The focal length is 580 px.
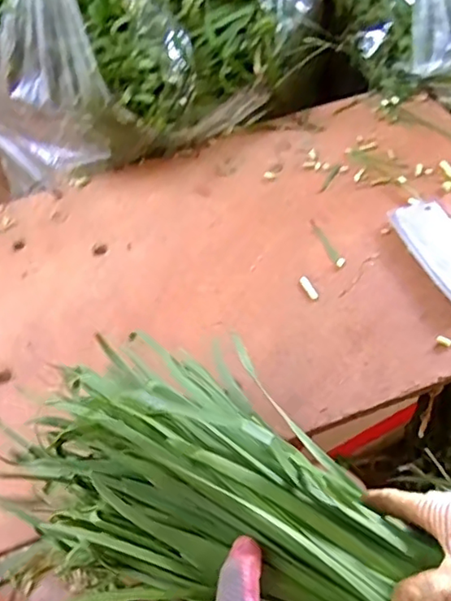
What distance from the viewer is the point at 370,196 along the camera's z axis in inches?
30.99

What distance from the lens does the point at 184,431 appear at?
16.02 inches

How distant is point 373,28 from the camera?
1001mm

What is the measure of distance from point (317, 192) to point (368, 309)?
0.716 ft

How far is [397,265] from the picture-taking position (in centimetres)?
69.5

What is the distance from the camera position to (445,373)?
586mm

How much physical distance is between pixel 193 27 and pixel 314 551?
30.06 inches

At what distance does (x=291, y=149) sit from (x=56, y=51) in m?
0.33

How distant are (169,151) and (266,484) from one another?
2.124 ft

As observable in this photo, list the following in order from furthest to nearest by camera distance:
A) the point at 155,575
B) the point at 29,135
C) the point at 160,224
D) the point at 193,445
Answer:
the point at 29,135, the point at 160,224, the point at 193,445, the point at 155,575

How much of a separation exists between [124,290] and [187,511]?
395mm

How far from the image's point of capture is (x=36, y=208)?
86.9 cm

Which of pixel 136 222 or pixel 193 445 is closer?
pixel 193 445

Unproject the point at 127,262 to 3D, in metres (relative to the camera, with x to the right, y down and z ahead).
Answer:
(-0.118, -0.039, 0.765)

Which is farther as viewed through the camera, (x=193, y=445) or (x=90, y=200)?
(x=90, y=200)

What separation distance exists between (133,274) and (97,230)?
4.03 inches

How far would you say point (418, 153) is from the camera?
83.5 centimetres

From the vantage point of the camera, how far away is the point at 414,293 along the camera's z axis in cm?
65.6

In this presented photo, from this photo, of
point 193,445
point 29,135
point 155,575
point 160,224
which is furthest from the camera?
point 29,135

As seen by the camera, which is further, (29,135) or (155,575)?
(29,135)

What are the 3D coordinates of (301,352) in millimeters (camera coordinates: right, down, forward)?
(85, 62, 632)

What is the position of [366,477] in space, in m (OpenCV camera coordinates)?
(0.206, 0.258, 0.796)

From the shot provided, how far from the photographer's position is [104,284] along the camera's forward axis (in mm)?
747
